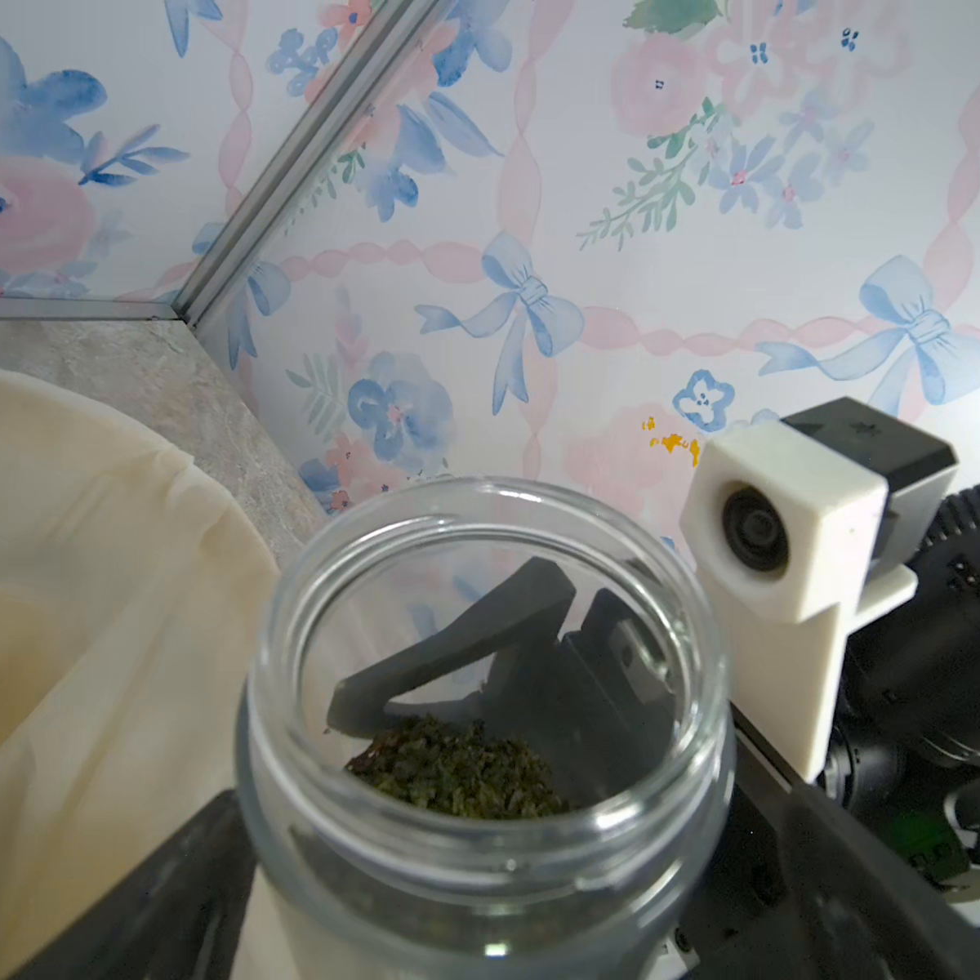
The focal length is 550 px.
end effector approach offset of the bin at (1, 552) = 0.12m
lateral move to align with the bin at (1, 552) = 0.20m left
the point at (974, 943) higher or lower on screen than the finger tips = lower
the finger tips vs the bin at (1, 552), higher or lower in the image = lower
